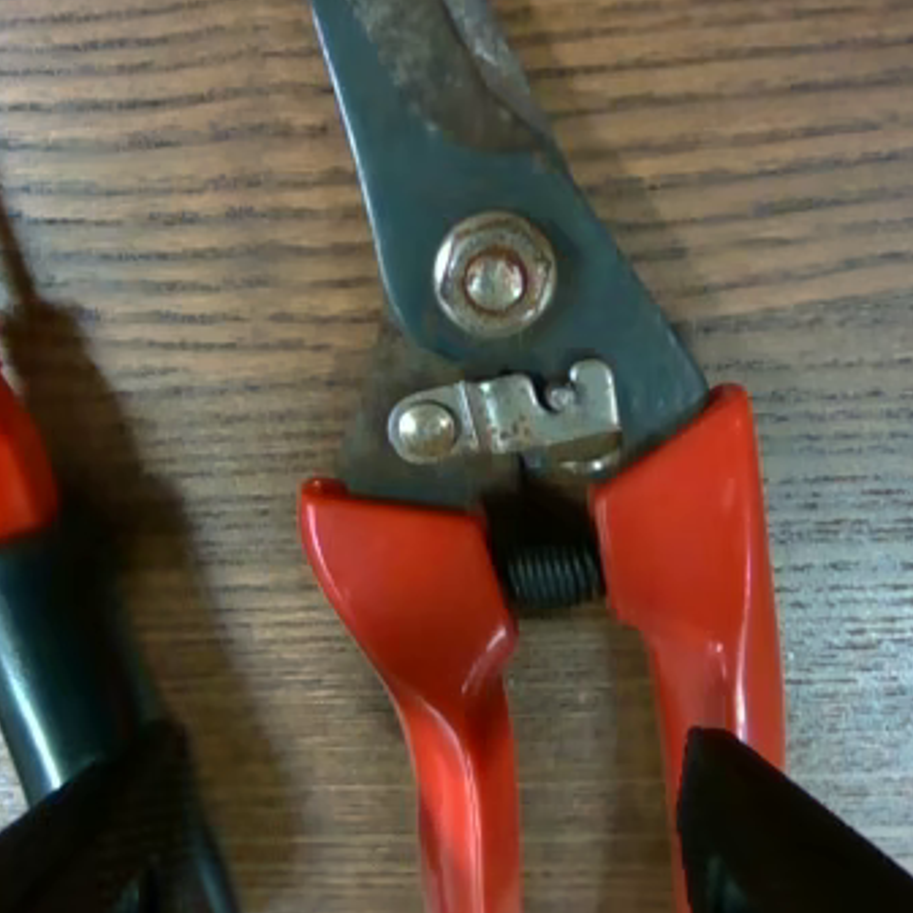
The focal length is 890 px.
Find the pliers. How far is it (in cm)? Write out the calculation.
Pixel: (542, 408)
Edges: (343, 452), (748, 406)
Size in the image = sqrt((748 - 343)**2 + (452 - 406)**2) = 408 px
Physical size ~ 4.4 cm
Depth = focal length * physical size / size in the image = 890 * 4.4 / 408 = 9.6 cm
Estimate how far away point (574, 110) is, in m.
0.094
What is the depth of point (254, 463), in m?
0.109
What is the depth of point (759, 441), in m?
0.106
